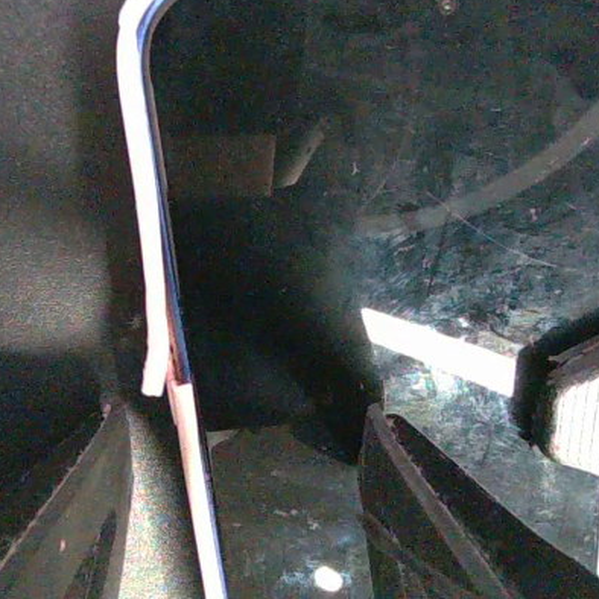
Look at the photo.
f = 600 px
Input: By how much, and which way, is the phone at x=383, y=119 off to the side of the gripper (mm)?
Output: 20 mm to the right
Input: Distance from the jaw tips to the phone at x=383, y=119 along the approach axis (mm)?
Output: Roughly 16 mm
